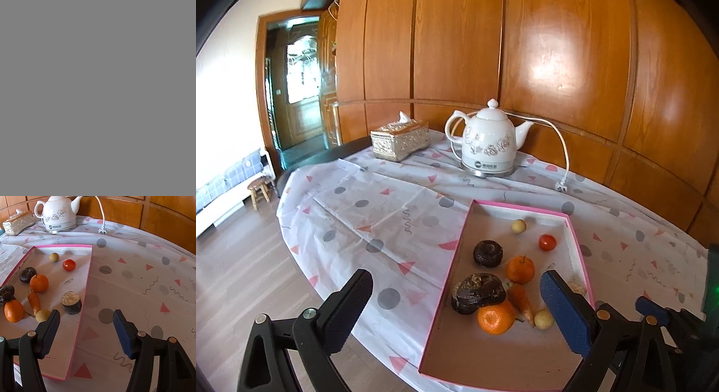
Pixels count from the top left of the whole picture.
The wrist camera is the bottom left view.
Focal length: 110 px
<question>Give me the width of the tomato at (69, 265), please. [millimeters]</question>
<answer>roughly 32mm</answer>
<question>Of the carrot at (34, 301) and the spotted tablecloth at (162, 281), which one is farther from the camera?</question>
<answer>the spotted tablecloth</answer>
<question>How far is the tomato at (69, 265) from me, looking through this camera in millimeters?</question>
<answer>roughly 254mm</answer>
